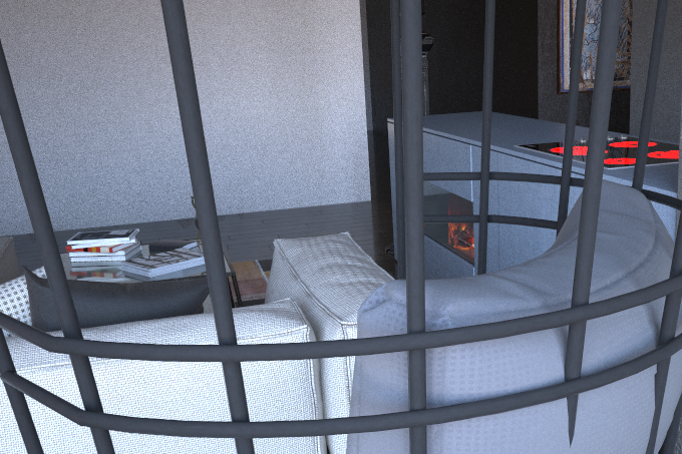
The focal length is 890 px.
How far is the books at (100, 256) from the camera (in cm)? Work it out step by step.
Edges: (70, 260), (141, 250)
Real size ≈ 32.0 cm
Size in pixels = √((141 − 70)² + (260 − 250)²) = 72 px
Distance = focal length × real size / size in pixels = 890 × 32.0 / 72 = 395.6 cm
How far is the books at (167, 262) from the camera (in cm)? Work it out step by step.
Edges: (123, 273), (202, 254)
Real size ≈ 33.9 cm
Size in pixels = √((202 − 123)² + (273 − 254)²) = 81 px
Distance = focal length × real size / size in pixels = 890 × 33.9 / 81 = 372.5 cm
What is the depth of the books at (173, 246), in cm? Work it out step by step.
Edges: (148, 246), (198, 241)
Real size ≈ 22.6 cm
Size in pixels = √((198 − 148)² + (246 − 241)²) = 50 px
Distance = focal length × real size / size in pixels = 890 × 22.6 / 50 = 402.3 cm
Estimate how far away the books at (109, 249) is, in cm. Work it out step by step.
Edges: (67, 252), (141, 246)
Real size ≈ 33.2 cm
Size in pixels = √((141 − 67)² + (252 − 246)²) = 74 px
Distance = focal length × real size / size in pixels = 890 × 33.2 / 74 = 399.3 cm
